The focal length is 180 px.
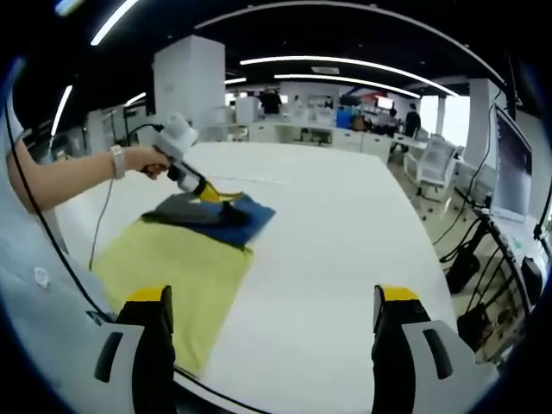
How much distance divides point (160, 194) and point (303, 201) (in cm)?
48.1

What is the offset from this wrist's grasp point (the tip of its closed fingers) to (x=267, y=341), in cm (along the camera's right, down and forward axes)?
(-1.7, 11.6, 6.4)

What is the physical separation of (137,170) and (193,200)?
0.23 metres

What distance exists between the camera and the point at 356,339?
0.18 m

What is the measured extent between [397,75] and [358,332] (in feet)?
22.26

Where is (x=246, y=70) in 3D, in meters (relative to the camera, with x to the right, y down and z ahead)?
(-0.916, -4.862, 5.069)

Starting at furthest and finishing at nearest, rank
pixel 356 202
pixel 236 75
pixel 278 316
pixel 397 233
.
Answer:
1. pixel 236 75
2. pixel 356 202
3. pixel 397 233
4. pixel 278 316

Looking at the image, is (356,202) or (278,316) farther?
(356,202)

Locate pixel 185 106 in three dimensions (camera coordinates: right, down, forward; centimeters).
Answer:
(-145.0, -171.0, 248.7)

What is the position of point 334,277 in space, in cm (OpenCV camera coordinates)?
(10.4, 11.5, 27.9)

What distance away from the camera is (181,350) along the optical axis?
16.4 cm

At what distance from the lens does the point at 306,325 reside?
0.21m

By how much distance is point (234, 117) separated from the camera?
2.62 meters

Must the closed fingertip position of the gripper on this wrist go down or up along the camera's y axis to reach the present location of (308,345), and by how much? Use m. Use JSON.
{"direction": "down", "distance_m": 0.120}

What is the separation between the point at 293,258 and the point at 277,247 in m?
0.04

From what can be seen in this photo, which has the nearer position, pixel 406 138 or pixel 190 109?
pixel 406 138

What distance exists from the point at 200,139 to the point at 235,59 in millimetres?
3502

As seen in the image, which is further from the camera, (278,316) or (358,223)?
(358,223)

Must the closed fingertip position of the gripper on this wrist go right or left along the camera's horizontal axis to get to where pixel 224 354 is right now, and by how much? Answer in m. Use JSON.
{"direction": "left", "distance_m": 0.071}

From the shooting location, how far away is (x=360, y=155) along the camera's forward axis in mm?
938

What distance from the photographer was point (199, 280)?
0.898ft

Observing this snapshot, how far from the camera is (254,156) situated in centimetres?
88.8

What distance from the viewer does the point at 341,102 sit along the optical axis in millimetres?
5143

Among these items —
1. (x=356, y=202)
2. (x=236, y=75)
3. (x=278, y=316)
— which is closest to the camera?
(x=278, y=316)

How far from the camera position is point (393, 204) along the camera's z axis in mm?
477

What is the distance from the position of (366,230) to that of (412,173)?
1826 millimetres

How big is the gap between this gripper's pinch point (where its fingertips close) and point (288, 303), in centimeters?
14.3
